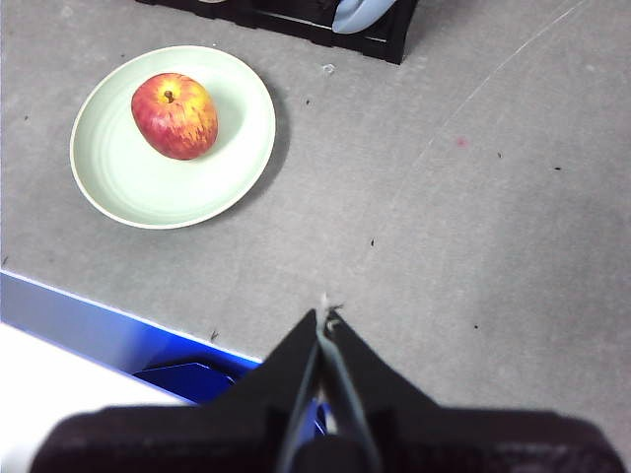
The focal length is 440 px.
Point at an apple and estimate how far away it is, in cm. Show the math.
Position in the image: (174, 112)
Edges: (141, 133), (210, 98)
Size in the image = √((210 - 141)² + (133 - 98)²) = 77 px
True size ≈ 6.8 cm
Depth = focal length · true size / size in the image = 440 · 6.8 / 77 = 38.9 cm
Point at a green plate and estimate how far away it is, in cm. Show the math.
Position in the image: (141, 187)
Edges: (78, 185), (267, 90)
Size in the image = √((267 - 78)² + (185 - 90)²) = 212 px
True size ≈ 19.8 cm
Depth = focal length · true size / size in the image = 440 · 19.8 / 212 = 41.1 cm
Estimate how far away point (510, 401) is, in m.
0.354
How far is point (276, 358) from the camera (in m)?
0.097
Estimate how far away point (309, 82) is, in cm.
46.4
